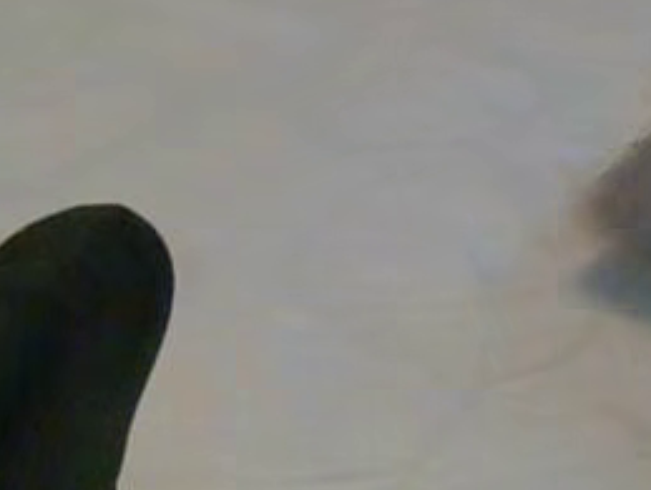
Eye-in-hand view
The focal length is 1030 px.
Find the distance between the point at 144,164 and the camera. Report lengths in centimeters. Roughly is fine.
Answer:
47 centimeters
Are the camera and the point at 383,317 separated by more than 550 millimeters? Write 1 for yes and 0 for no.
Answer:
0
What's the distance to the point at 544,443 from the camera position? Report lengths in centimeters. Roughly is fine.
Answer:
34 centimeters
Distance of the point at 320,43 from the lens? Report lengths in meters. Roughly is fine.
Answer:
0.53 meters
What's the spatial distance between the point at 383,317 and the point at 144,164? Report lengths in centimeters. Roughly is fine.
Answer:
15 centimeters
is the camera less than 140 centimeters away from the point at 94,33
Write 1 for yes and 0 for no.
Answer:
1
